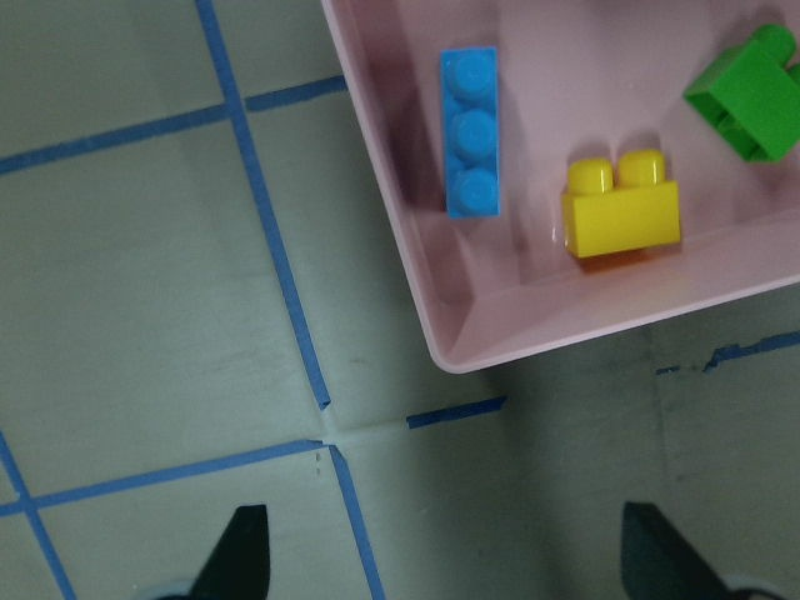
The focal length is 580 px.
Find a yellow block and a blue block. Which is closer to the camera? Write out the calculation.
Yellow block: at (634, 213), depth ≈ 35.4 cm
Blue block: at (470, 134), depth ≈ 31.5 cm
Compare the depths: 31.5 < 35.4
Answer: blue block
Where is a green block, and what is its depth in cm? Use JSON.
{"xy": [745, 94], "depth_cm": 33.5}
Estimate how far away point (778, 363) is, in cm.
41.5
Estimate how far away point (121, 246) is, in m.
0.389
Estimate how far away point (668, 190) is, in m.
0.351
